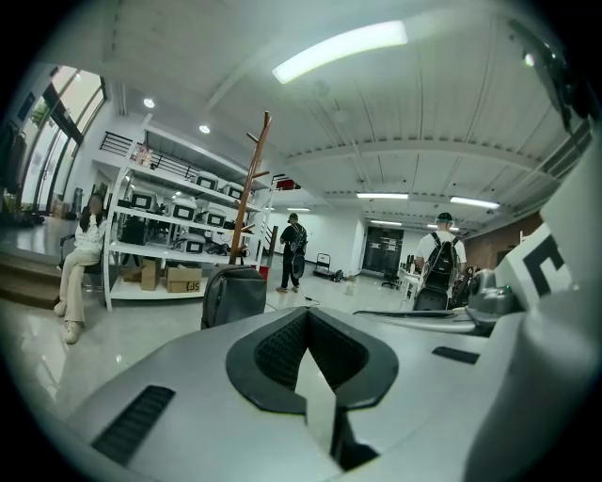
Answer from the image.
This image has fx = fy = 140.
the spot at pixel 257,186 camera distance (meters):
2.21
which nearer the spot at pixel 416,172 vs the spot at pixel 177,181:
spot at pixel 177,181
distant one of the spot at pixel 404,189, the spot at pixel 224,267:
spot at pixel 404,189
